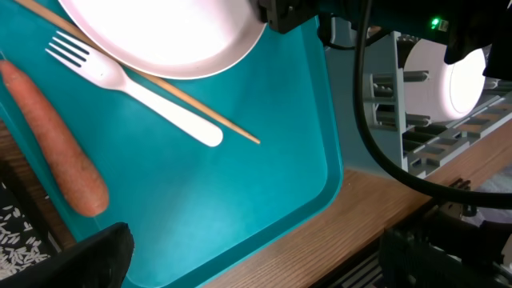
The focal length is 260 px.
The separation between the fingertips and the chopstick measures 22.1 centimeters.
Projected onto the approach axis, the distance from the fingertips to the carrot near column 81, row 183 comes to 9.9 centimeters.
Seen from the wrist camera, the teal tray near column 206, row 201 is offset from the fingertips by 5.5 centimeters left.
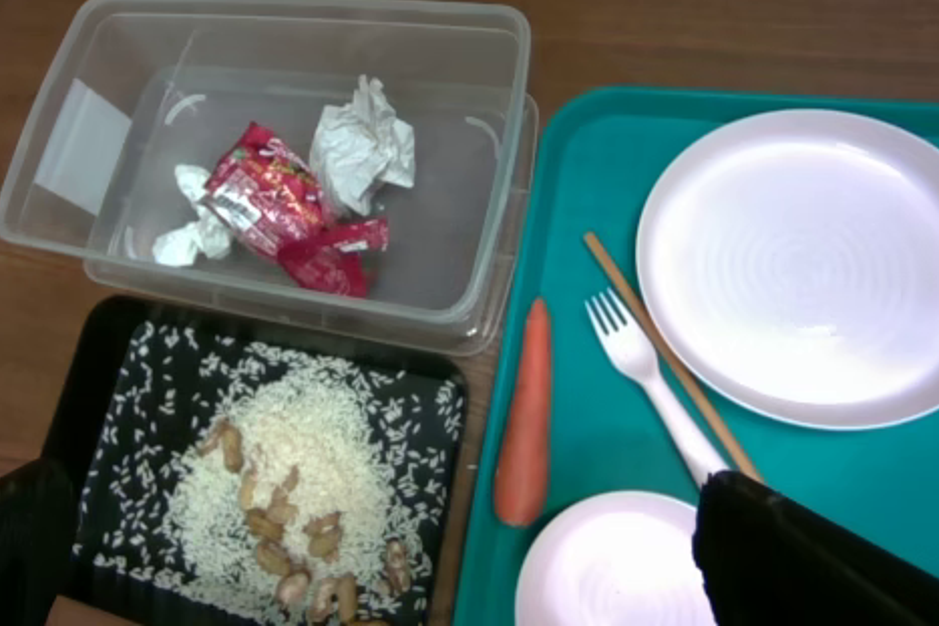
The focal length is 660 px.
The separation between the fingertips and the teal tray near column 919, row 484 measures 37.2 centimeters.
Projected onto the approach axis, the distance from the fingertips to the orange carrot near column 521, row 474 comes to 20.2 centimeters.
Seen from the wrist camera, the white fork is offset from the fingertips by 13.9 centimeters right.
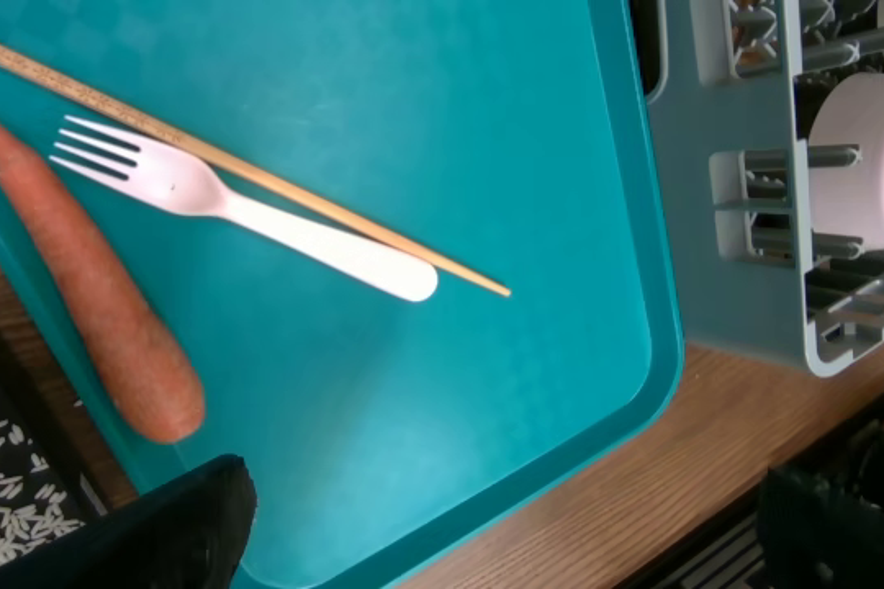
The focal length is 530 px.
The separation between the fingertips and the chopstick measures 20.4 centimeters.
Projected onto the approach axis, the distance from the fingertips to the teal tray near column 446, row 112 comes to 20.9 centimeters.
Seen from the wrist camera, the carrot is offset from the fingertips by 13.9 centimeters left.
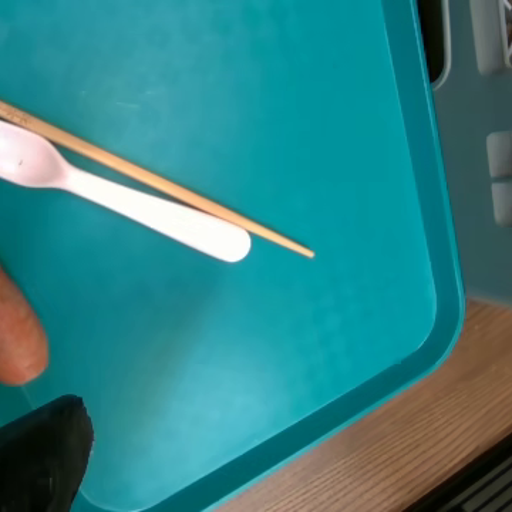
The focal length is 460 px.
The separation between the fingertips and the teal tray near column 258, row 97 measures 21.4 centimeters.
